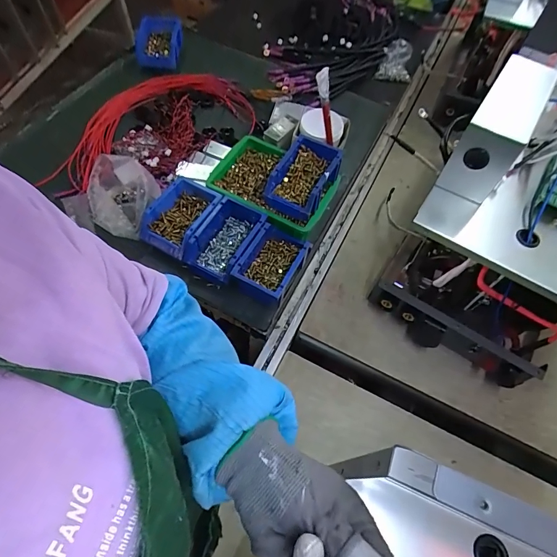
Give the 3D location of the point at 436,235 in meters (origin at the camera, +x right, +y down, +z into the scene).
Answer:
(0.219, -0.059, 0.506)

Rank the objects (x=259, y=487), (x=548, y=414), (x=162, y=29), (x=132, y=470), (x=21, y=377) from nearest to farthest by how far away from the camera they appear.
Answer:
1. (x=21, y=377)
2. (x=132, y=470)
3. (x=259, y=487)
4. (x=548, y=414)
5. (x=162, y=29)

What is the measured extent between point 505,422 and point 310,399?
354 mm

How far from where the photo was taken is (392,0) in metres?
1.447

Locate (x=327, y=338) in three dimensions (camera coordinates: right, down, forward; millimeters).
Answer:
(97, 118, 722)

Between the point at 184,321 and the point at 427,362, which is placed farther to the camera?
the point at 427,362

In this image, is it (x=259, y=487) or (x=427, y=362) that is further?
(x=427, y=362)

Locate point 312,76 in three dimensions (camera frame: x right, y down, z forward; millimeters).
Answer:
(94, -560, 1016)

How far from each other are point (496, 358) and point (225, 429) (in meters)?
0.559

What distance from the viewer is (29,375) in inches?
7.19

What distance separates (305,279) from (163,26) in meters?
0.826

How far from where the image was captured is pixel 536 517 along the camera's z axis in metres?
0.210

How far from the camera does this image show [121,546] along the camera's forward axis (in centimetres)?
20.8

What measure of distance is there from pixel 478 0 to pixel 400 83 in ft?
1.849

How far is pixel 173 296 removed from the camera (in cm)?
35.8

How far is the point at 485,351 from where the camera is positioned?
644 mm

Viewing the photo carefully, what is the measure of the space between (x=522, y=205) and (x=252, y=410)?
0.512 m

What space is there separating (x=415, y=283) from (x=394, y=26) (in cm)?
95.2

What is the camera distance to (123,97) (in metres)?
0.955

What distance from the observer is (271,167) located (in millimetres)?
836

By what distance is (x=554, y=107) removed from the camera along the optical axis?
1.885 ft

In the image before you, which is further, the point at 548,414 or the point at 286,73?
the point at 286,73

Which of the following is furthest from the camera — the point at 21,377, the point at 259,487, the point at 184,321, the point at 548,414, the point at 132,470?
the point at 548,414
